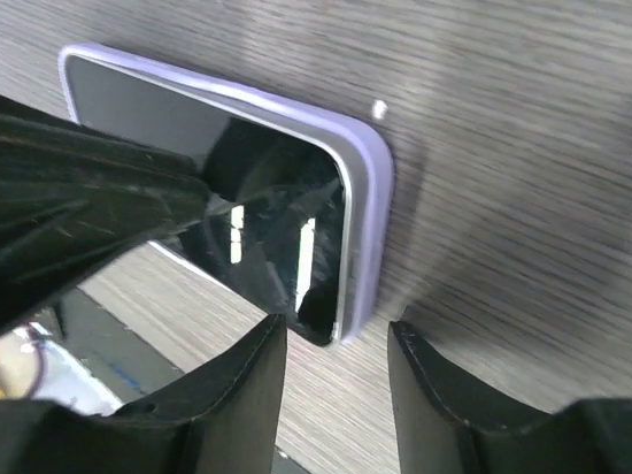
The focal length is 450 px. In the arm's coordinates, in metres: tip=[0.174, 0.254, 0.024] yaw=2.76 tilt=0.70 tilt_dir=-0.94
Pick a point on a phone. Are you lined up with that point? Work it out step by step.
Phone: at (298, 173)
Spot straight below the gripper: (335, 330)
Error right in the picture ≈ -0.008 m
Error up in the picture ≈ 0.053 m
Picture right, in the arm's axes = (cos(yaw), sin(yaw)) = (cos(2.76), sin(2.76)) = (-0.928, 0.372)
Picture up, in the arm's axes = (-sin(yaw), cos(yaw)) = (-0.372, -0.928)
Move = error right × picture right + error up × picture up = -0.008 × (-0.928, 0.372) + 0.053 × (-0.372, -0.928) = (-0.012, -0.052) m
New position = tip + move = (0.174, 0.254) + (-0.012, -0.052) = (0.162, 0.202) m
Length of the move = √((-0.012)² + (-0.052)²) = 0.053 m
Lined up (within 0.02 m)? 0.053 ≥ 0.02, so no
